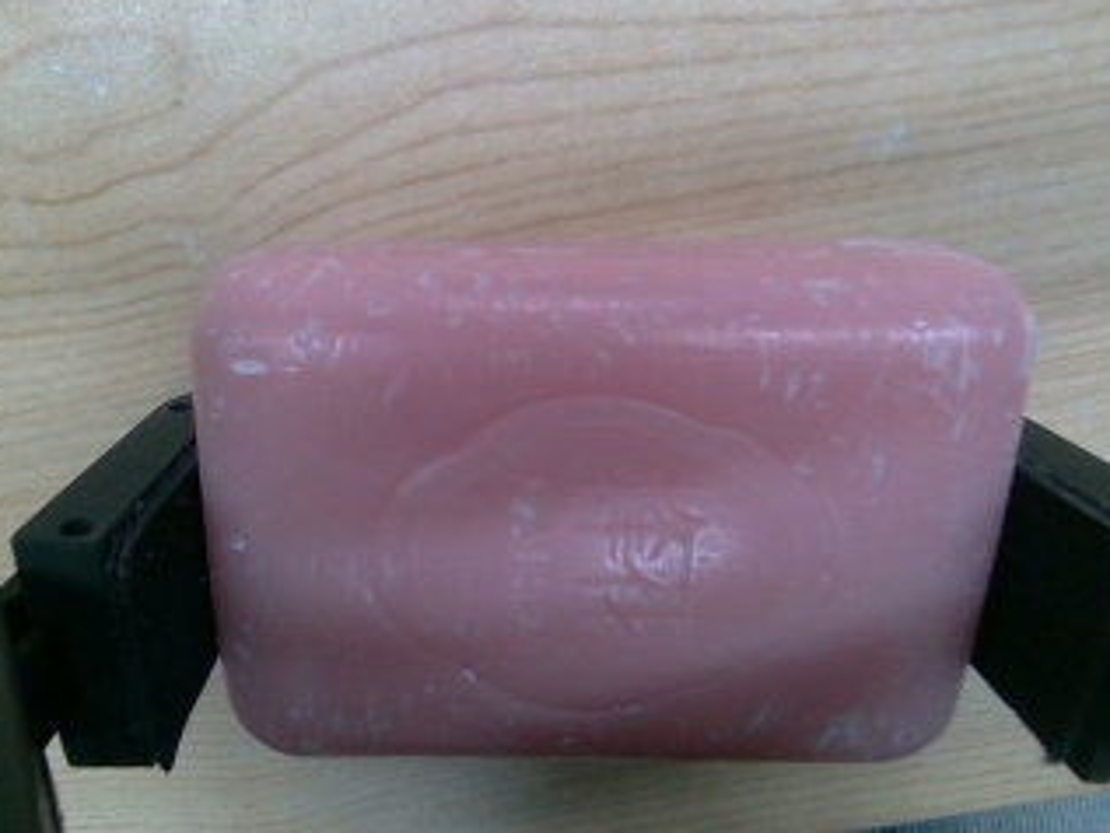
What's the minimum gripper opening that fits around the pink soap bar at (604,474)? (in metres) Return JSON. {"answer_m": 0.046}
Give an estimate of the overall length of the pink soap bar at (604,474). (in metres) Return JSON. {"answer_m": 0.071}
